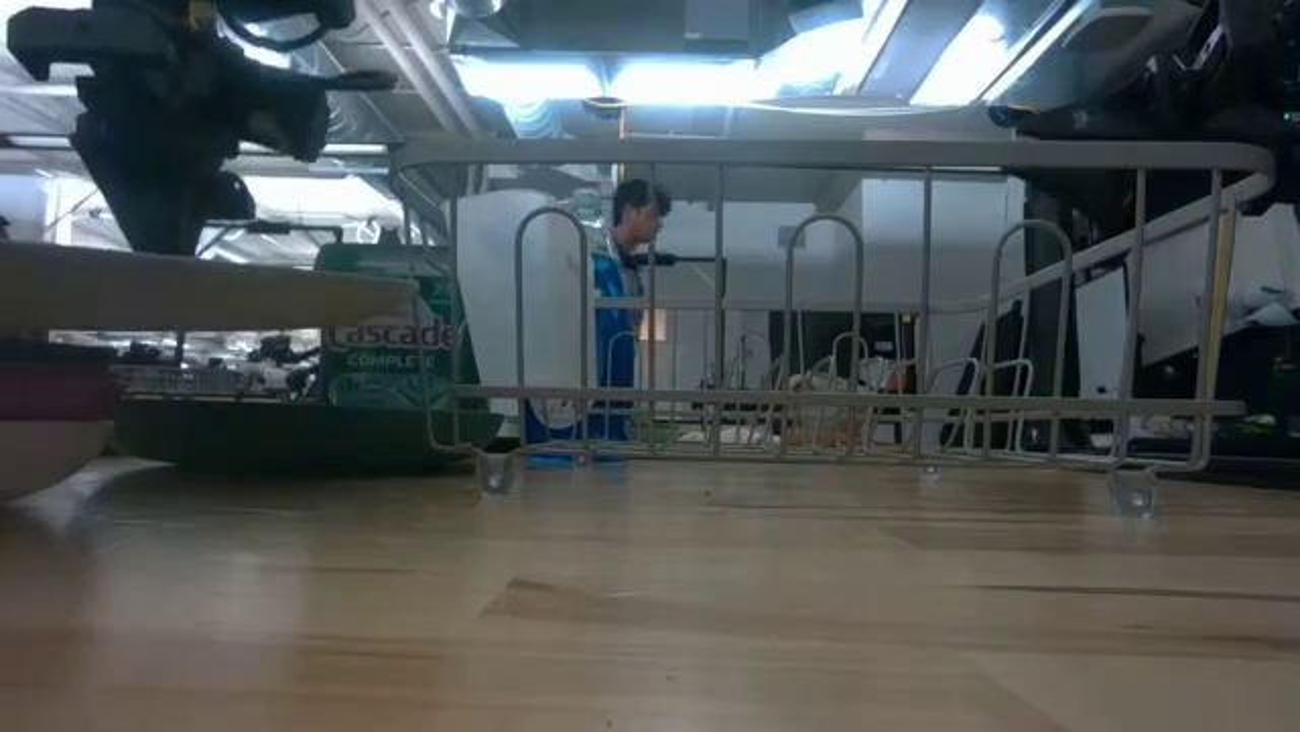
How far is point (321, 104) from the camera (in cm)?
39.0
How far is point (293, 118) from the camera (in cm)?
36.9
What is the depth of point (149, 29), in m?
0.289
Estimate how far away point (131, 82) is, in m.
0.318
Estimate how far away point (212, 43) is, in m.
0.365
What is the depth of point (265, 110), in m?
0.366
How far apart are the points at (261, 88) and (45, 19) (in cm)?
9.7
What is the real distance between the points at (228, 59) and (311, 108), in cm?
4.6
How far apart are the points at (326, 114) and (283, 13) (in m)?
0.058
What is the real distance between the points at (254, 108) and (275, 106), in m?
0.012
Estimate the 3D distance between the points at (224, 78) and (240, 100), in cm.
1.3
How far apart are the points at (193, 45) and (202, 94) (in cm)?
3.0
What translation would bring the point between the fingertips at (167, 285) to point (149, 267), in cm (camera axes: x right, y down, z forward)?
-0.5, -0.9, -0.7
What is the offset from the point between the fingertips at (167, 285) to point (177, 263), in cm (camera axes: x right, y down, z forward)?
0.7, -1.2, -0.2
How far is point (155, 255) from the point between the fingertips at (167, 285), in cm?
1.7
